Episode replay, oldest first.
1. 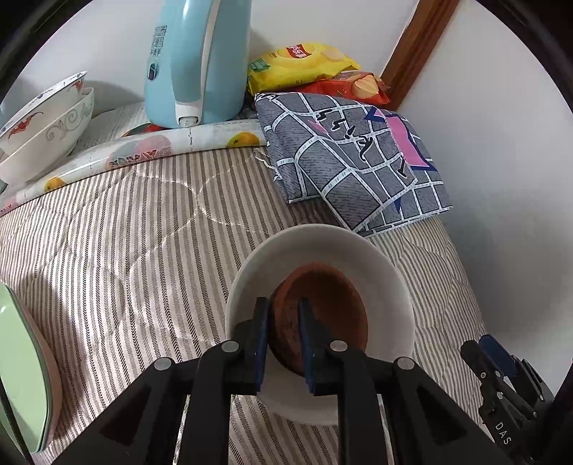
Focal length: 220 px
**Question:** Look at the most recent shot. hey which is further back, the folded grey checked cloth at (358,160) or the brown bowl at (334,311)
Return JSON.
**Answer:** {"answer": "folded grey checked cloth"}

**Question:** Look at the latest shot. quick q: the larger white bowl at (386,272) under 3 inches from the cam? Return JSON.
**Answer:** {"answer": false}

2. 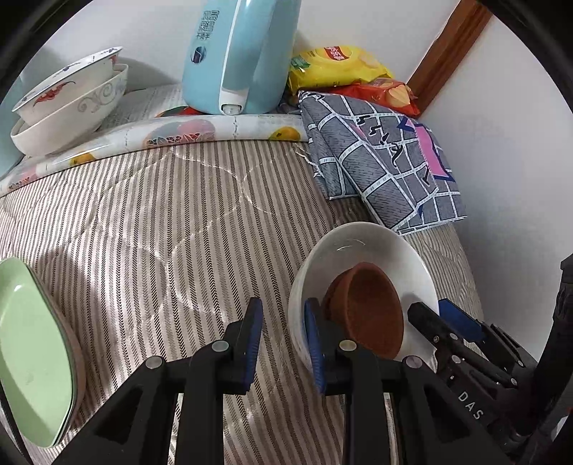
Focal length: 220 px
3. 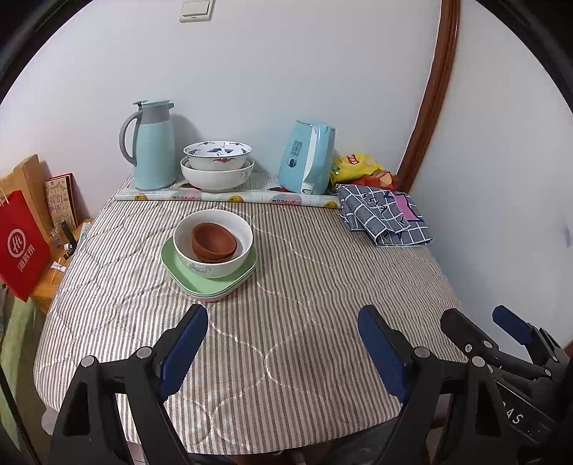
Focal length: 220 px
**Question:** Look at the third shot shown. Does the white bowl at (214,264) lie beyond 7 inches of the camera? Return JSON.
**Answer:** {"answer": true}

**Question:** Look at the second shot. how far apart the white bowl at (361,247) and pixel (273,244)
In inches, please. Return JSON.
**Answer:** {"answer_in": 2.9}

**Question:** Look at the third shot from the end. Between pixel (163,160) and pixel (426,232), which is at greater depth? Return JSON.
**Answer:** {"answer": "pixel (426,232)"}

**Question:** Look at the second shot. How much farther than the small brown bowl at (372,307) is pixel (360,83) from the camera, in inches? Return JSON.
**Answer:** {"answer_in": 4.4}

